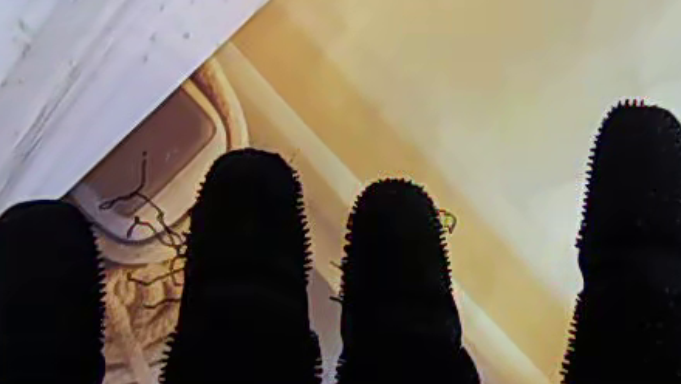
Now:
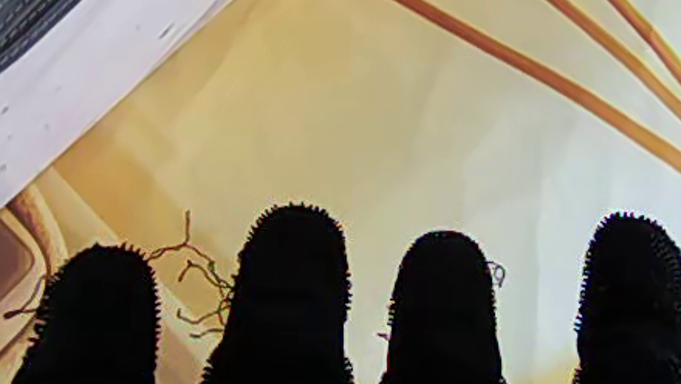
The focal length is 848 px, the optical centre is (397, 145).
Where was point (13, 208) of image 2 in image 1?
[195, 79]
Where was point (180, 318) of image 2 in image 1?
[350, 189]
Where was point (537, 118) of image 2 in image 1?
out of view
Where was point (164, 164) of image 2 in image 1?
[335, 40]
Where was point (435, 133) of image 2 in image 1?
[611, 10]
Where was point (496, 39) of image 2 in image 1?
out of view
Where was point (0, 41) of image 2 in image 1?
out of view
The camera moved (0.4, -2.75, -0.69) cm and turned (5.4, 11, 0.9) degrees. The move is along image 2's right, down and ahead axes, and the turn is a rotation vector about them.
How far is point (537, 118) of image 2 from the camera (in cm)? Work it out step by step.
Same point in image 1: out of view, so can't triangulate
Depth ~ 57.9 cm
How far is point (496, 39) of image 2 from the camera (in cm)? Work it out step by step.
Same point in image 1: out of view, so can't triangulate
Depth ~ 59.1 cm
